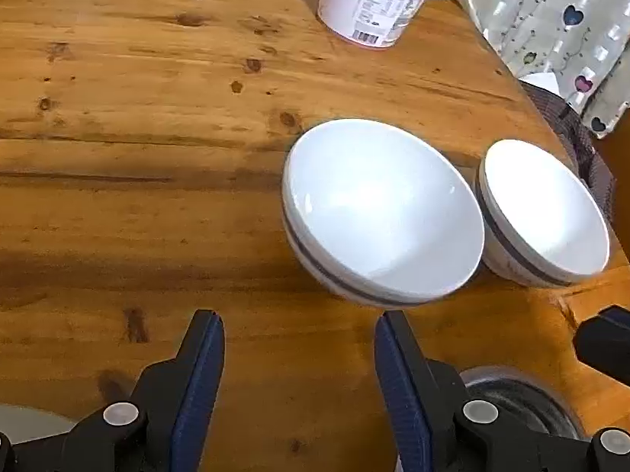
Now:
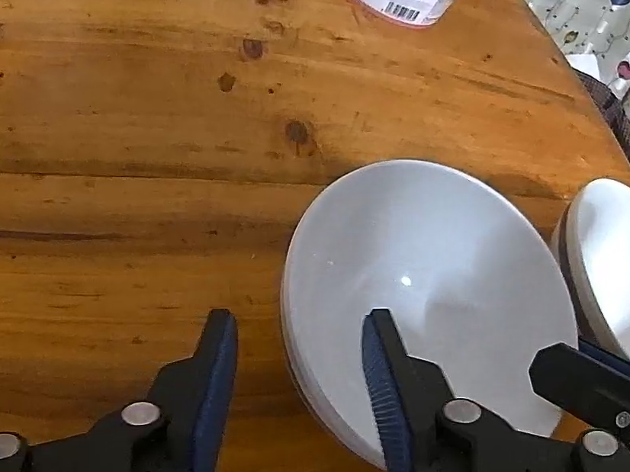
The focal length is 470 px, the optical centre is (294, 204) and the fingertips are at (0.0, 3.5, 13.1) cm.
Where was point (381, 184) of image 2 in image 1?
[342, 136]
